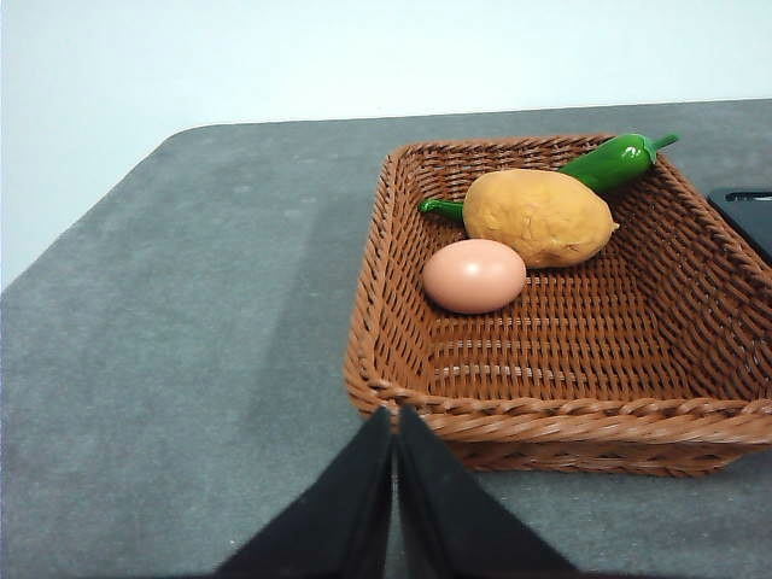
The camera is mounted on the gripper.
What does the egg at (x=473, y=276) measure across, in cm? Roughly is fine. Number only.
Answer: 6
Distance, the egg at (x=473, y=276) to the wicker basket at (x=625, y=362), in cm? Roughly is fine. Number only.
Answer: 9
Tell me: the green pepper at (x=623, y=157) or the egg at (x=473, y=276), which is nearer the camera?
Answer: egg
